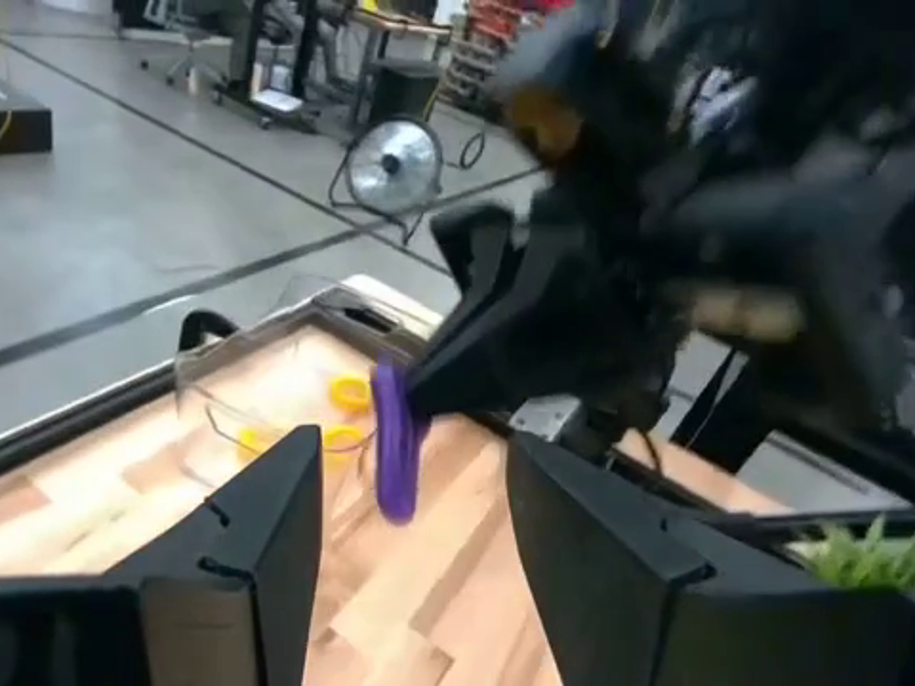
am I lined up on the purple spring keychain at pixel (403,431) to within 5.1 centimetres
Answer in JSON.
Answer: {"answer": true}
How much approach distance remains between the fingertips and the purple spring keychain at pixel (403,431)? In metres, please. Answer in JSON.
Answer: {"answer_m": 0.071}
